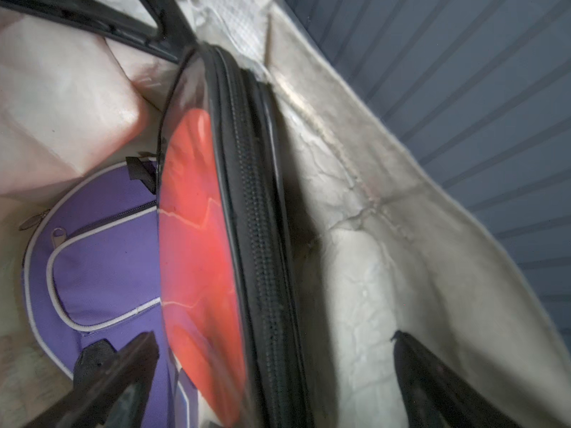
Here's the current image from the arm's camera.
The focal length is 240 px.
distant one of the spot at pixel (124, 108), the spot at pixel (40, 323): spot at pixel (40, 323)
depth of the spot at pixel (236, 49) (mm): 103
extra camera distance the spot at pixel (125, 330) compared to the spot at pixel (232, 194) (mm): 132
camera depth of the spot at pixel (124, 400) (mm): 73
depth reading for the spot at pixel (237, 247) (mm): 83
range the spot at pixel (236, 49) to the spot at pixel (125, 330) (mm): 237
